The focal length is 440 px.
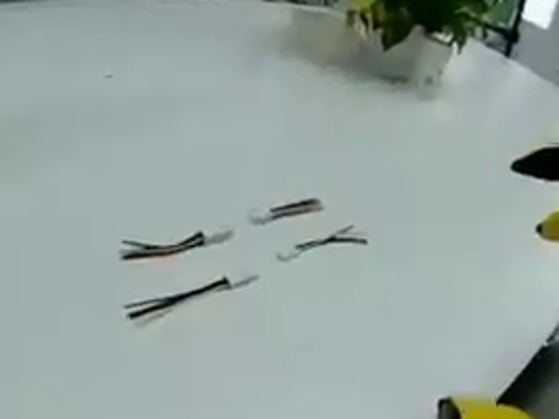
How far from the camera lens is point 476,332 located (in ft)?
1.10

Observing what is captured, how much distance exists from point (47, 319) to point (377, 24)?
760 millimetres

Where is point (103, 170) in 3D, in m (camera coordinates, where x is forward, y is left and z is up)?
(0.398, 0.167, 0.037)

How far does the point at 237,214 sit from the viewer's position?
391 millimetres

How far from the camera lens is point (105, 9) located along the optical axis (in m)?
0.92

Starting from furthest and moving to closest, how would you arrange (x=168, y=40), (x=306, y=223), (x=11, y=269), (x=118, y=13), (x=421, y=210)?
1. (x=118, y=13)
2. (x=168, y=40)
3. (x=421, y=210)
4. (x=306, y=223)
5. (x=11, y=269)

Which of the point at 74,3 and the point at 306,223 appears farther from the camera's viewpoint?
the point at 74,3

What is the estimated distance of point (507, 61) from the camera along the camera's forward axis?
5.366 ft

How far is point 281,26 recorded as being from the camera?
41.69 inches

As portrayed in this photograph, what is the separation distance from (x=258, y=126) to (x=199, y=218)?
0.21m

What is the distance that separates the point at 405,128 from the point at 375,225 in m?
0.28

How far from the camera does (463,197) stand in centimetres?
52.1

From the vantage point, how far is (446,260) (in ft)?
1.34

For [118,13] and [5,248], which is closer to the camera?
[5,248]

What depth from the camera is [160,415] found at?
0.23 metres

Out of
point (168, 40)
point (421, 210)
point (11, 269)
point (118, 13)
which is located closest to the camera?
point (11, 269)

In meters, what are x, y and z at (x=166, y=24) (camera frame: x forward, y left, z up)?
(0.884, 0.241, 0.406)

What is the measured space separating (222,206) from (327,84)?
0.42 meters

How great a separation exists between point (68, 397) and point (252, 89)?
0.53 meters

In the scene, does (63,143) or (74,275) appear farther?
(63,143)

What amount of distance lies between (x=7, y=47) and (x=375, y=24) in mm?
681

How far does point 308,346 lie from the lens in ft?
0.96

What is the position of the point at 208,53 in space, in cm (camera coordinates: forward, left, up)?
(75.0, 12.4, 27.9)
